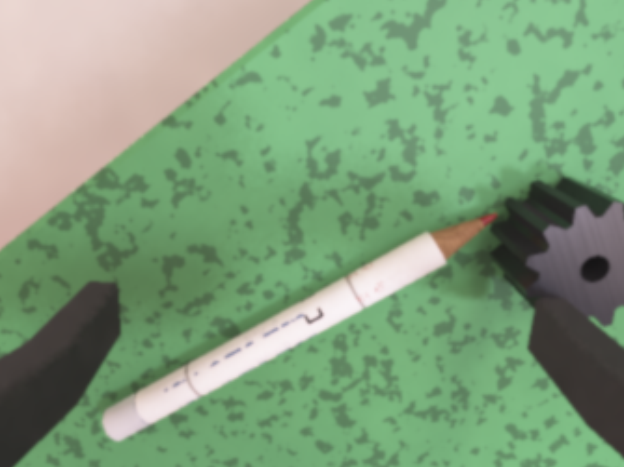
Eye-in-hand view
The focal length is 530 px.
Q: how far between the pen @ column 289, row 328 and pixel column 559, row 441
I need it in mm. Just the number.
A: 99
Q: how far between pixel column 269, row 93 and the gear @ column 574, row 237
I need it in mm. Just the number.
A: 79
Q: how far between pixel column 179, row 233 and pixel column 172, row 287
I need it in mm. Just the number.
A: 16
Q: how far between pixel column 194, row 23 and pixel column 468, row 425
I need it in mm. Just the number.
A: 914
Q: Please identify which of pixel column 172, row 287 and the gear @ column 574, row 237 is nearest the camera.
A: gear @ column 574, row 237
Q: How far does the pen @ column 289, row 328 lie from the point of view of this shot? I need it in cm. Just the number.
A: 14.2
